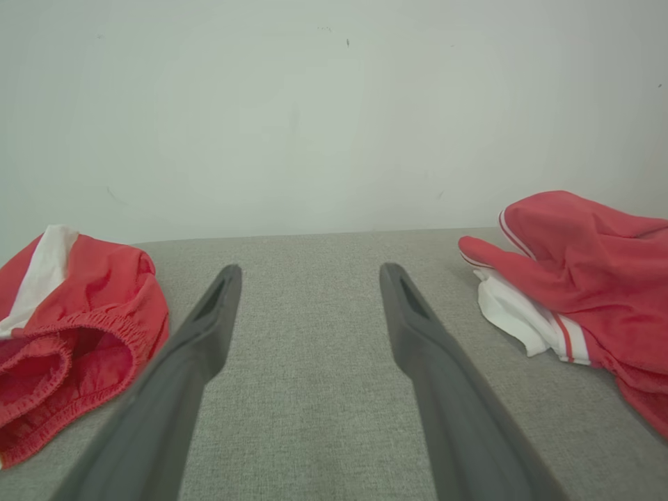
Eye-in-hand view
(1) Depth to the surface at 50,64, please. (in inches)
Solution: 18.8in
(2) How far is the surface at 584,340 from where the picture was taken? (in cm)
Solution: 25.8cm
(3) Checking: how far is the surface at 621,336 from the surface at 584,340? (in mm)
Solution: 24mm
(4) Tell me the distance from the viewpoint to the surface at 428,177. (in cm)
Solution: 64.2cm
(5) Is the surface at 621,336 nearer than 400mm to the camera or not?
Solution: Yes
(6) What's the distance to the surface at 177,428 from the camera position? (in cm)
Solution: 6.2cm
